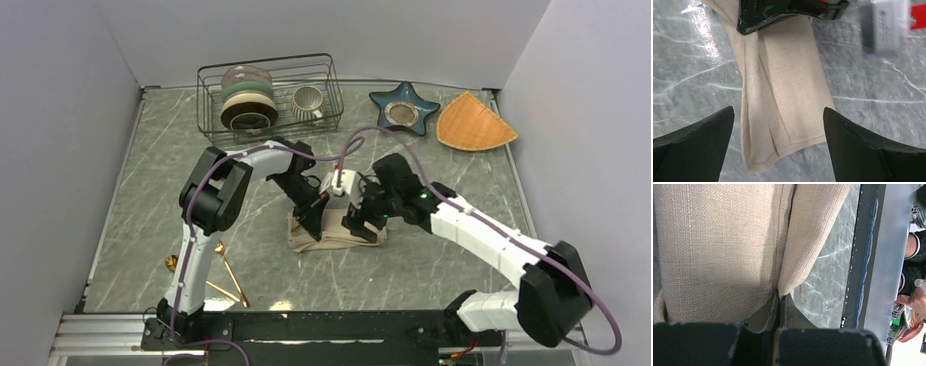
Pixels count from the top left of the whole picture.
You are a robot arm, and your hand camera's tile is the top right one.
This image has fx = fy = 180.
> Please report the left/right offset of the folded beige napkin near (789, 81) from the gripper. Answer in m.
0.013 m to the right, roughly.
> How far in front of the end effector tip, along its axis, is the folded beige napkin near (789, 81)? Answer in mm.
It's 86 mm.
